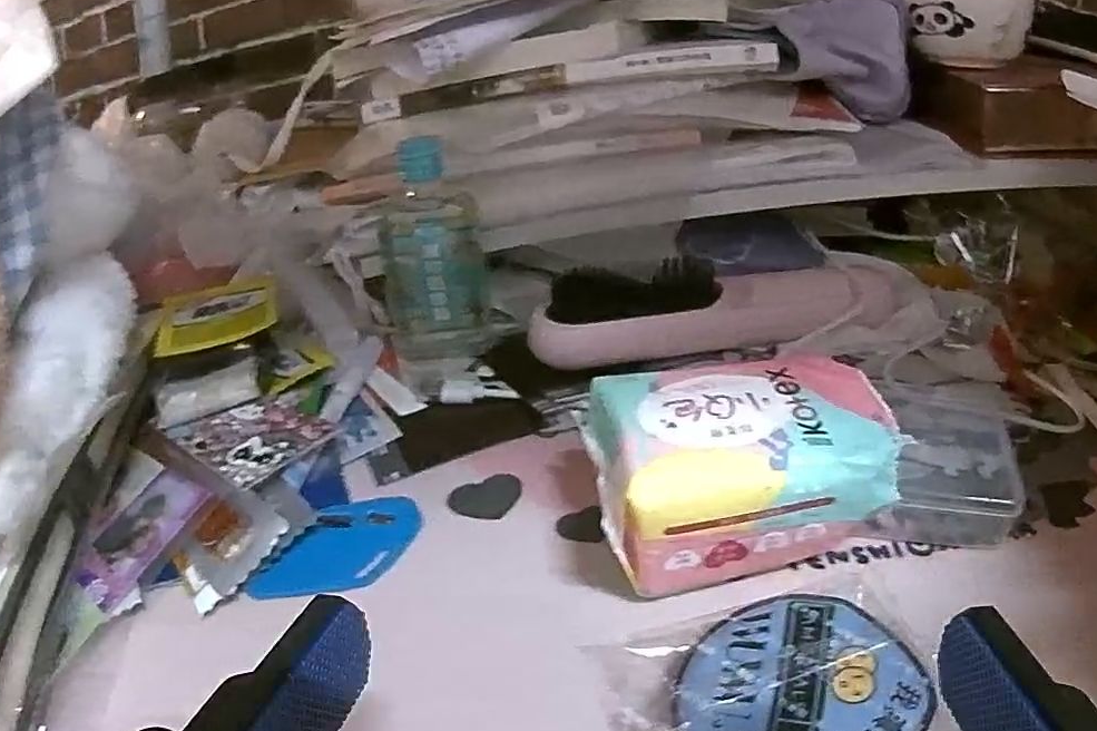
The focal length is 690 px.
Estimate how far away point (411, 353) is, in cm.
34.1
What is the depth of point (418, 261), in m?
0.32
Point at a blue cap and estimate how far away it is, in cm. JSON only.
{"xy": [421, 156], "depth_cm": 29.1}
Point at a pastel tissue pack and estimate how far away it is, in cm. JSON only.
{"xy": [736, 468], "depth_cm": 19.3}
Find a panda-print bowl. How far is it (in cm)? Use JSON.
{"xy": [959, 20], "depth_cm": 34.7}
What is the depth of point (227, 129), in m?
0.41
